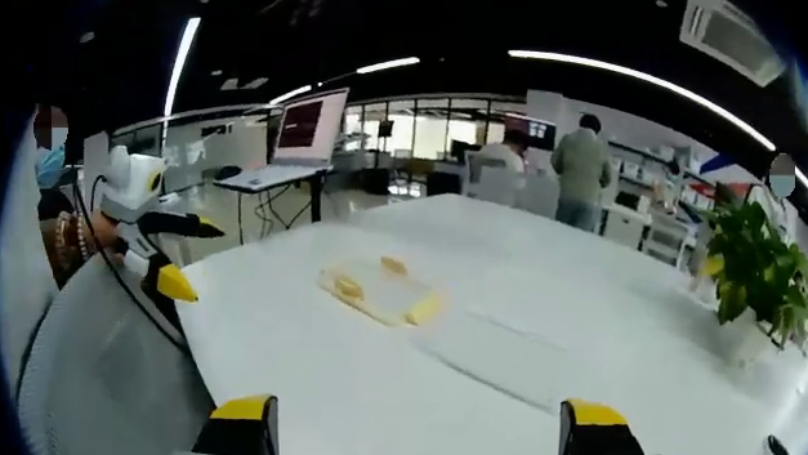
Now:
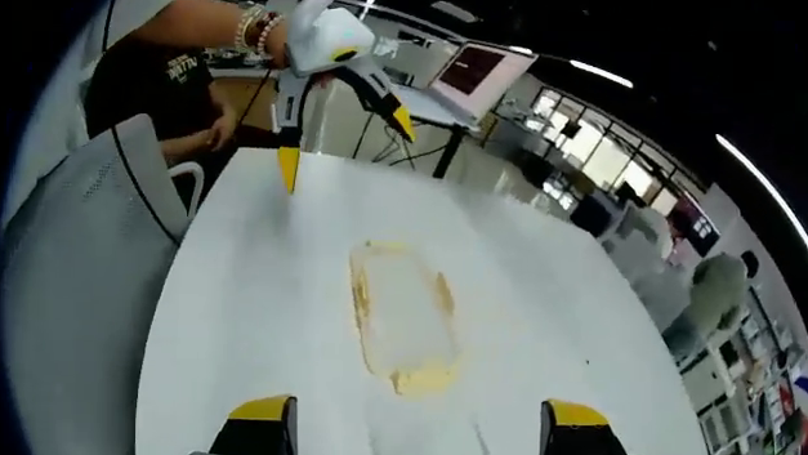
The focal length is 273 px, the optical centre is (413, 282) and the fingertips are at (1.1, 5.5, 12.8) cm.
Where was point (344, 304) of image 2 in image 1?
[337, 306]
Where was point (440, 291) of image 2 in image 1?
[388, 267]
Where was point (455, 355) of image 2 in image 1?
[428, 290]
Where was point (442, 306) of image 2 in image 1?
[395, 273]
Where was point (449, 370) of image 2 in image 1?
[432, 298]
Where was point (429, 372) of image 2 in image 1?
[421, 305]
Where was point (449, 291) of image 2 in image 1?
[395, 260]
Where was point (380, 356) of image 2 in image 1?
[389, 313]
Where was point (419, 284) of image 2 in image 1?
[371, 272]
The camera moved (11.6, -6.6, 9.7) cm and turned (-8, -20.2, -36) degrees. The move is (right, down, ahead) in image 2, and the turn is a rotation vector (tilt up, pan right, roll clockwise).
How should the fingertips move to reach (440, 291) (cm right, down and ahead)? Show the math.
Same point in image 1: (388, 267)
Lens distortion: small
Corrected for the turn = (388, 267) rotated by (8, 20.2, 36) degrees = (507, 247)
Parallax in x = 507 - 440 = 67 px
Pixels from centre = 507 - 413 = 94 px
Depth = (focal length * move right - pixels from centre * move ahead) / parallax = (273 * 11.6 - 94 * 9.7) / 67 = (3166.8 - 911.8) / 67 = 2255 / 67 = 33.7 cm
Right of the camera = (x - centre x) * depth / focal length = (440 - 413) * 33.7 / 273 = 3.3 cm
Down from the camera = (y - centre y) * depth / focal length = (291 - 282) * 33.7 / 273 = 1.1 cm
Offset = (right, down, depth) - fingertips = (3.3, 1.1, 33.7) - (1.1, 5.5, 12.8) = (2.2, -4.4, 20.9) cm
Between the fingers? no
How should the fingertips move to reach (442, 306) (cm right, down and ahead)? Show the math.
Same point in image 1: (395, 273)
Lens distortion: small
Corrected for the turn = (395, 273) rotated by (8, 20.2, 36) degrees = (509, 257)
Parallax in x = 509 - 442 = 67 px
Pixels from centre = 509 - 413 = 96 px
Depth = (focal length * move right - pixels from centre * move ahead) / parallax = (273 * 11.6 - 96 * 9.7) / 67 = (3166.8 - 931.2) / 67 = 2235.6 / 67 = 33.4 cm
Right of the camera = (x - centre x) * depth / focal length = (442 - 413) * 33.4 / 273 = 3.5 cm
Down from the camera = (y - centre y) * depth / focal length = (306 - 282) * 33.4 / 273 = 2.9 cm
Offset = (right, down, depth) - fingertips = (3.5, 2.9, 33.4) - (1.1, 5.5, 12.8) = (2.4, -2.6, 20.6) cm
Between the fingers? no
